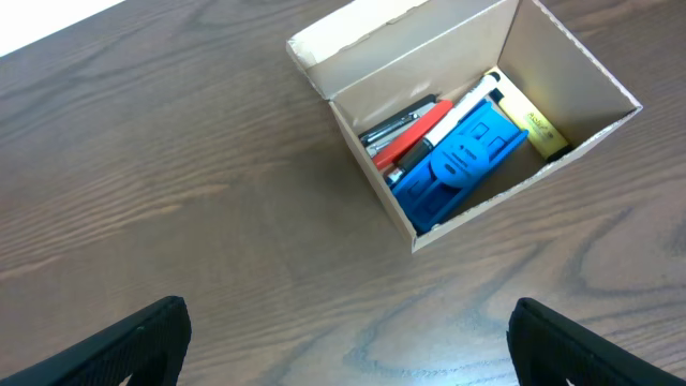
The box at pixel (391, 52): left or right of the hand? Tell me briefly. Right, I think.
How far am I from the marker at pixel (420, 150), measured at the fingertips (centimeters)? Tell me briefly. Something like 27.8 centimeters.
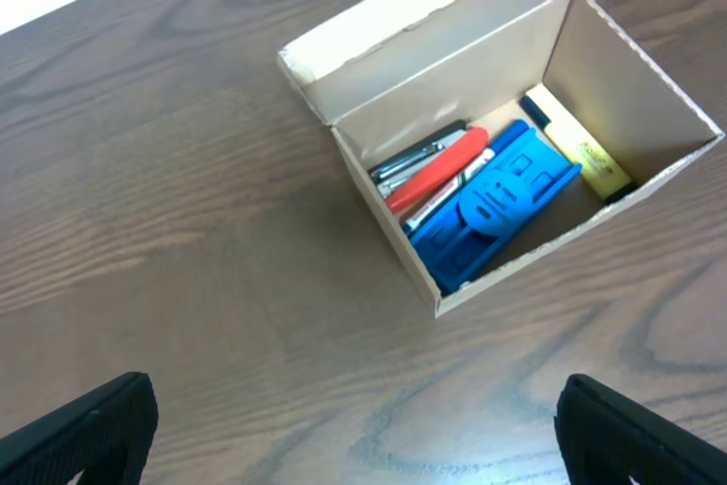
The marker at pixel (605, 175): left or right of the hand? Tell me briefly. Right, I think.
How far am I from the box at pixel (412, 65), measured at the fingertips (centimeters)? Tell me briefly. Something like 24.8 centimeters.
